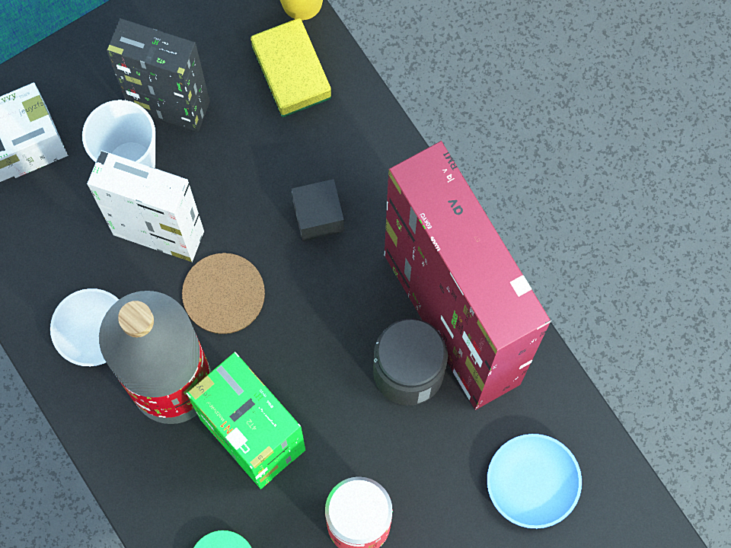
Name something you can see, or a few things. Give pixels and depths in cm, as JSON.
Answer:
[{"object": "bowl", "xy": [534, 481], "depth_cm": 180.5}]

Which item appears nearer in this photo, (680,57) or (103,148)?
(103,148)

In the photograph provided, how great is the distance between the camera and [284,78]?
1.89 meters

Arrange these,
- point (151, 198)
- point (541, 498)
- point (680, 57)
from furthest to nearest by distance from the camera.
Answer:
point (680, 57) → point (541, 498) → point (151, 198)

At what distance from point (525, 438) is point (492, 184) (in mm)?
972

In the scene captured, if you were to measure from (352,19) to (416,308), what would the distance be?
1043mm

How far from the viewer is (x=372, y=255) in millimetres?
1871

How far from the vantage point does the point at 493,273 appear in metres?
1.55

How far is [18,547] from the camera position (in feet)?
8.44

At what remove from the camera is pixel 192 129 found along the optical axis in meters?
1.90

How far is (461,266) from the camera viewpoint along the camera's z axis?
1.55 meters

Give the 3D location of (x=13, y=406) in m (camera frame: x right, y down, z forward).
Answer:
(-0.539, 0.203, 2.626)

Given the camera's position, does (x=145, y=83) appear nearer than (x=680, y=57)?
Yes

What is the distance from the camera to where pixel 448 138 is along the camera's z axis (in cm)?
273.7

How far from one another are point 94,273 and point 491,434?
18.24 inches

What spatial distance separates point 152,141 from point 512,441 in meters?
0.49

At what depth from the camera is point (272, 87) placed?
6.193 ft

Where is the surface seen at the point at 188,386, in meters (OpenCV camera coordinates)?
(-0.174, 0.111, 1.690)
